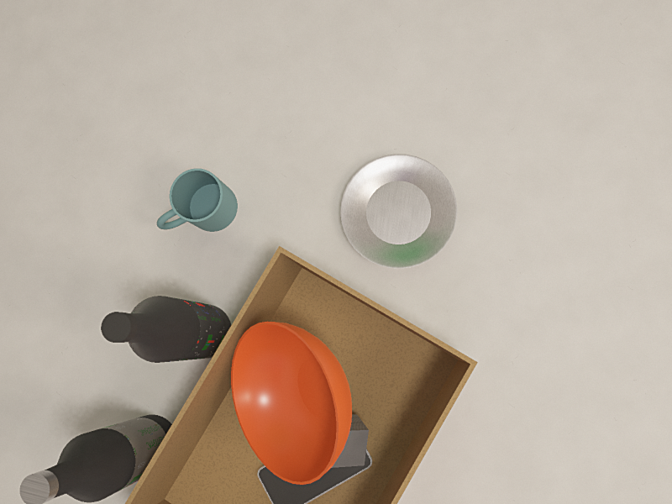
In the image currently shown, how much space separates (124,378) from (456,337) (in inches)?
18.45

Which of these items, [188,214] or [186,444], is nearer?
[186,444]

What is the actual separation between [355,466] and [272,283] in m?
0.276

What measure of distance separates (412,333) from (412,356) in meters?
0.031

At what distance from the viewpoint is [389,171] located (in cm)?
94.1

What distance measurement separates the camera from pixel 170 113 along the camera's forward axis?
995 mm

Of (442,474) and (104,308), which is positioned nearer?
(442,474)

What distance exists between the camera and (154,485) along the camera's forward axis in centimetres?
82.3

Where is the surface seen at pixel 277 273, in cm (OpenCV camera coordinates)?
(-7.1, 2.6, 82.0)

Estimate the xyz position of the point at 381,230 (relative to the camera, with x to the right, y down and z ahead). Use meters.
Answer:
(0.064, -0.030, 0.937)

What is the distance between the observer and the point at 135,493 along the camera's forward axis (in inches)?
29.84

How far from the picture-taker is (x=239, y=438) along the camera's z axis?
92.0 cm

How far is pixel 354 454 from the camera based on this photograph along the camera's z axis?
2.778 ft

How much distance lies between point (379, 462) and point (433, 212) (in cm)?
34.7

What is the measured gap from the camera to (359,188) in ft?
3.082

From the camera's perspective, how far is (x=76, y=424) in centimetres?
94.8
